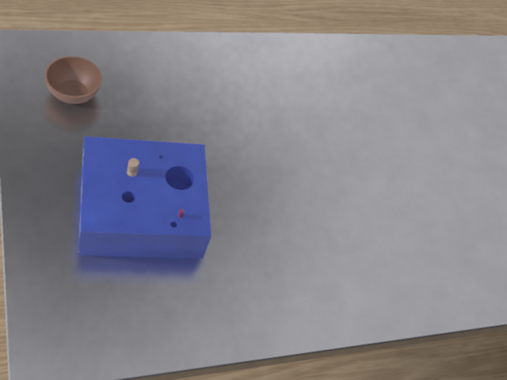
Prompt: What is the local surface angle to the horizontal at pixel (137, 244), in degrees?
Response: 90°.

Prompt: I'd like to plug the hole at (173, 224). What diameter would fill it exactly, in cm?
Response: 1 cm.

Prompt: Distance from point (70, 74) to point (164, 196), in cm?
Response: 31 cm.

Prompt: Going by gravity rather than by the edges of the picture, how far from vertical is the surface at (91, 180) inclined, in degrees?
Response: 90°.

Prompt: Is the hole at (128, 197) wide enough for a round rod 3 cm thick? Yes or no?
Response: No.

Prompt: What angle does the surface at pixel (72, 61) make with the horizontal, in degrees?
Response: 76°.

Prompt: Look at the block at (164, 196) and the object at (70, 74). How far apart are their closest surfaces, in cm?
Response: 10 cm.

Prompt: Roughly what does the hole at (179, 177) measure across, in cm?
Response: 4 cm.

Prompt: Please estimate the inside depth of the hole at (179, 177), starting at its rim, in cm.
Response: 4 cm.

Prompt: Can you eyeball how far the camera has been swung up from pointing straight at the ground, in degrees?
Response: 37°.

